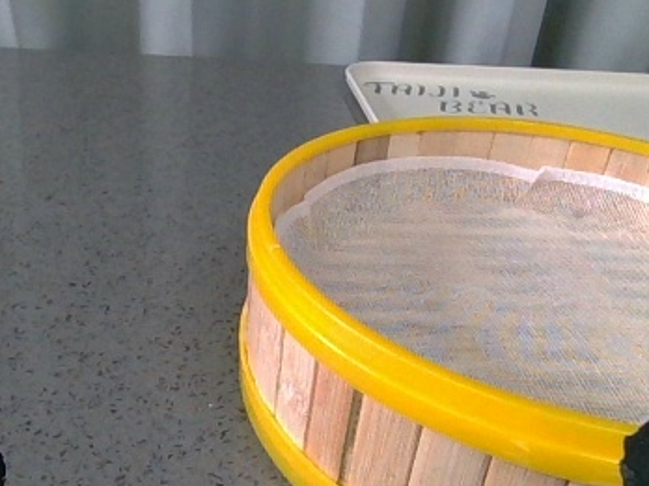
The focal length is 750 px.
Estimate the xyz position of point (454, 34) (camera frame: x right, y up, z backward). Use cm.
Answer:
(11.9, 19.3, -72.8)

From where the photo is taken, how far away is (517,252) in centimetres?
33.2

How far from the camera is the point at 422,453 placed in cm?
19.2

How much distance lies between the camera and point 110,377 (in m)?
0.270

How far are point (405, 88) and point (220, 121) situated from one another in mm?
189

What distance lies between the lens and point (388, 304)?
0.284 meters

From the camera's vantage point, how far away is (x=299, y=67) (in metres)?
0.696

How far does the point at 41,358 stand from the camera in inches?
10.81

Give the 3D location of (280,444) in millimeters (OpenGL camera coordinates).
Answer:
(-14, -64, -233)

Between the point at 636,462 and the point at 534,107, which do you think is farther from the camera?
the point at 534,107

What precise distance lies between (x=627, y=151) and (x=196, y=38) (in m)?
0.434

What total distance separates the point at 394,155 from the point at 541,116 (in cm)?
31.5

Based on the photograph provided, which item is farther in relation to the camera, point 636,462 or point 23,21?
point 23,21

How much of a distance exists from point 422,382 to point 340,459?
44mm

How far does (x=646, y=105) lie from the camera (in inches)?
26.62

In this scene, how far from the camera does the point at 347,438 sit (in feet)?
0.678

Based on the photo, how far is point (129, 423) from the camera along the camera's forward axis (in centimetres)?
24.9

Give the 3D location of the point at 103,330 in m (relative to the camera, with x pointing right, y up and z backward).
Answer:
(-0.090, -0.036, -0.295)

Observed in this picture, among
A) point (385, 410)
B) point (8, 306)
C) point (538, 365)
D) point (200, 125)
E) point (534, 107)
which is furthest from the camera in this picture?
point (534, 107)

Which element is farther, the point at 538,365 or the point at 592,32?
the point at 592,32

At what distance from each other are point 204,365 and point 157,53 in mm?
478

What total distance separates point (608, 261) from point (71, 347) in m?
0.229

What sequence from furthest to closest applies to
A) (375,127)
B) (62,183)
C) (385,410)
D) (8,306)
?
(62,183) → (375,127) → (8,306) → (385,410)
